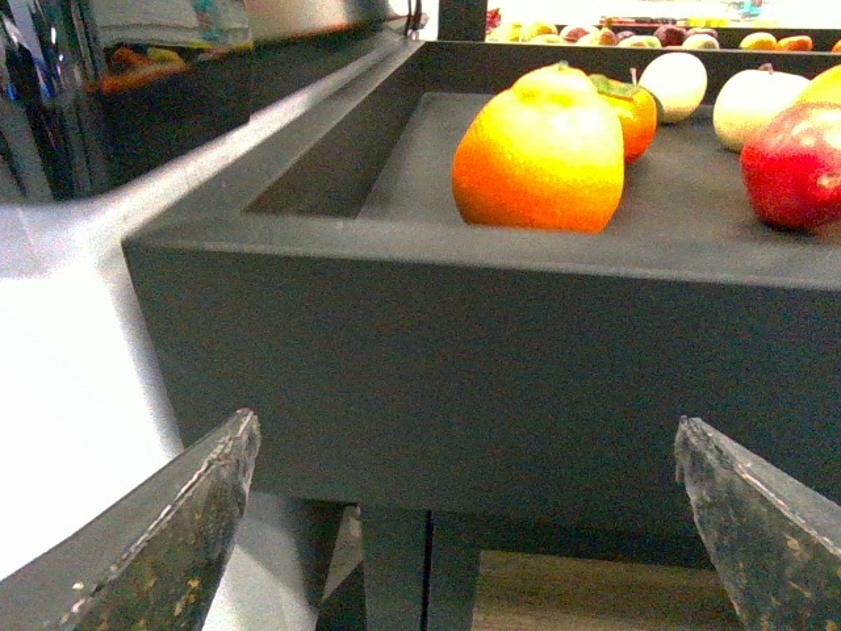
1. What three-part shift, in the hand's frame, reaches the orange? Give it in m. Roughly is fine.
right by 0.04 m; up by 0.02 m; forward by 0.17 m
